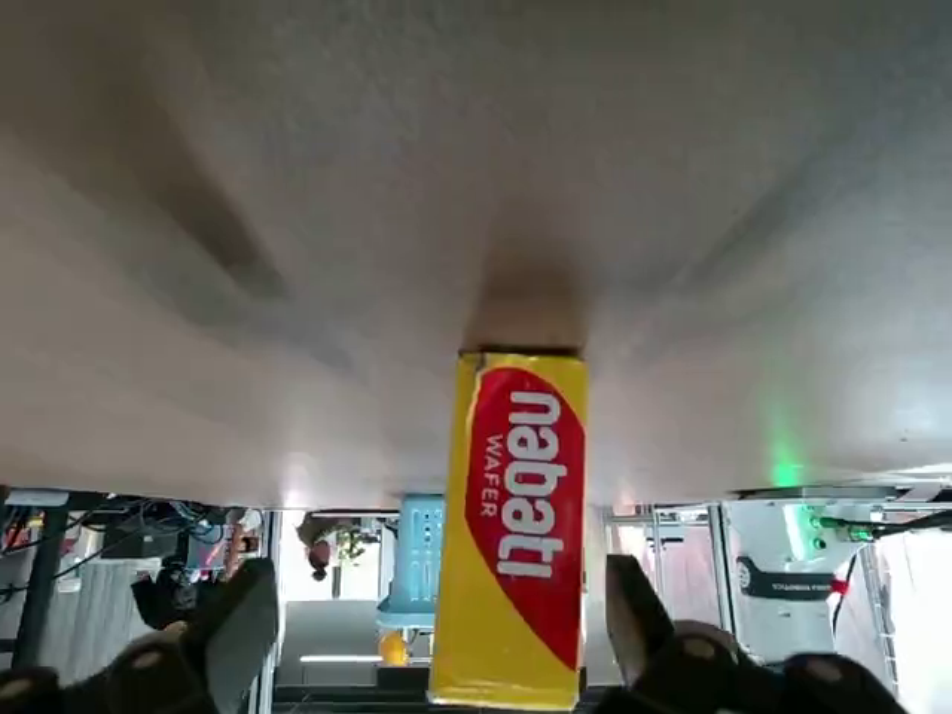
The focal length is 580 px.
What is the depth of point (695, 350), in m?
0.166
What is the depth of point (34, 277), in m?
0.114
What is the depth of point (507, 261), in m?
0.109
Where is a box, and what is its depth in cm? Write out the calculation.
Location: (507, 643)
Opposite edges: (446, 527), (582, 534)
Size in the image = sqrt((582 - 446)**2 + (534 - 527)**2) = 136 px
Actual size ~ 3.6 cm
Distance from the camera = focal length * actual size / size in the image = 580 * 3.6 / 136 = 15.4 cm
